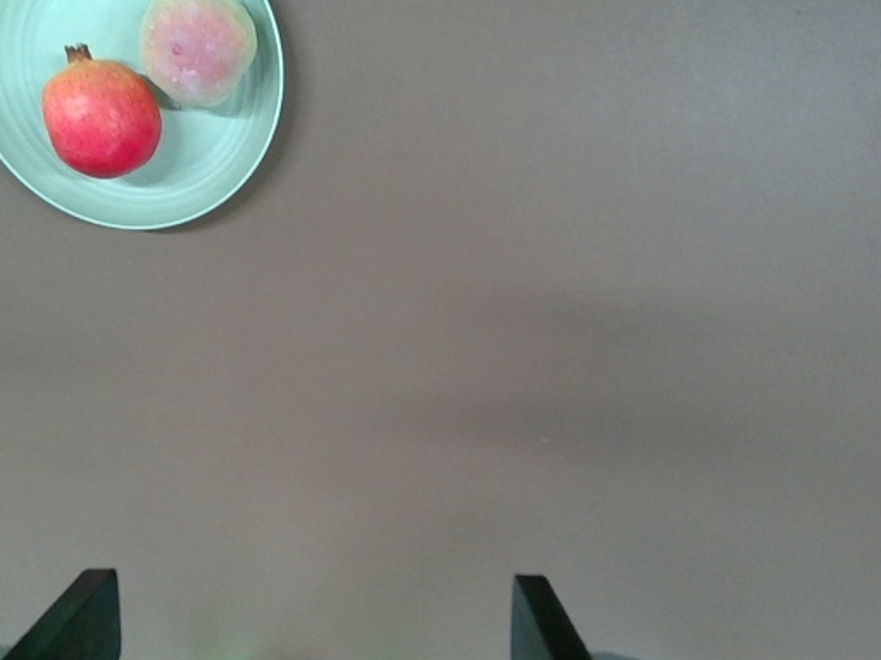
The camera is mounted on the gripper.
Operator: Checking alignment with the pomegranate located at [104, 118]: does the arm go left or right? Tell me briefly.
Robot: Left, no doubt.
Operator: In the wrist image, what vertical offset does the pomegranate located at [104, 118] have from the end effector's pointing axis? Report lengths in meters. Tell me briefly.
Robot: It's 0.165 m up.
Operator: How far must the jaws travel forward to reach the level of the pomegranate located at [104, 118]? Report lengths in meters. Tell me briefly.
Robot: 0.246 m.
